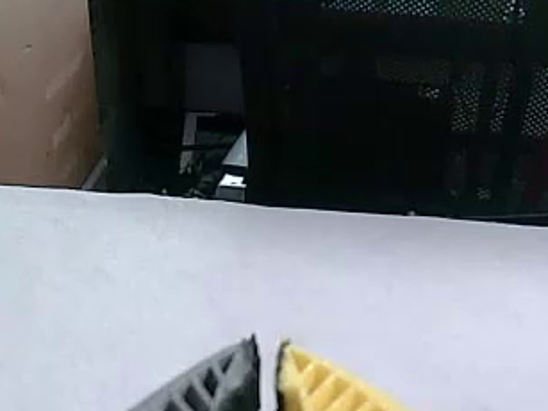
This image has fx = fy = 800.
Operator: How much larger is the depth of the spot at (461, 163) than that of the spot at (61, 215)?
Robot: 209 millimetres
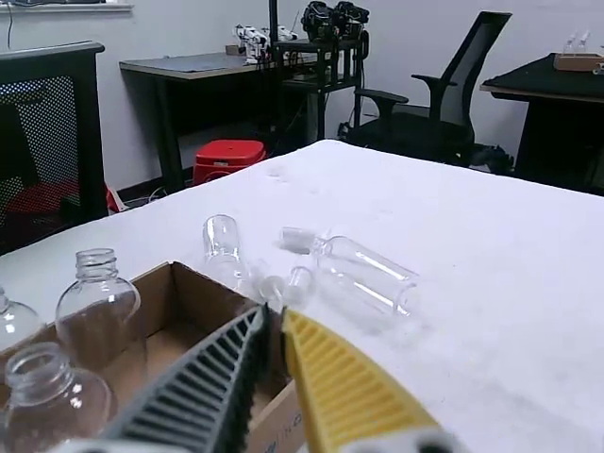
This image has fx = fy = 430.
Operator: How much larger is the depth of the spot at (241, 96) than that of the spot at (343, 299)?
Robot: 1973 millimetres
